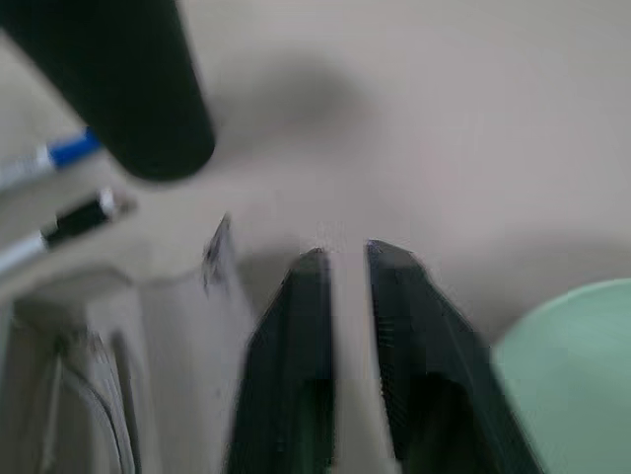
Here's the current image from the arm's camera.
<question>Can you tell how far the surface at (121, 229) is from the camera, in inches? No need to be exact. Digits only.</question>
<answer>8</answer>
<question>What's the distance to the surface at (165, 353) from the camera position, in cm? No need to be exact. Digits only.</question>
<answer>16</answer>
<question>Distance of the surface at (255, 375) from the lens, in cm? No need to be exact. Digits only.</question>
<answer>6</answer>
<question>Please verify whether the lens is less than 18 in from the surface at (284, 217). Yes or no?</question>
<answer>Yes.</answer>
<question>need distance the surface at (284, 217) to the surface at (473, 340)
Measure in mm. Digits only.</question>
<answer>142</answer>
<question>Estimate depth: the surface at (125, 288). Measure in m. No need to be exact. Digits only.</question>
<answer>0.17</answer>
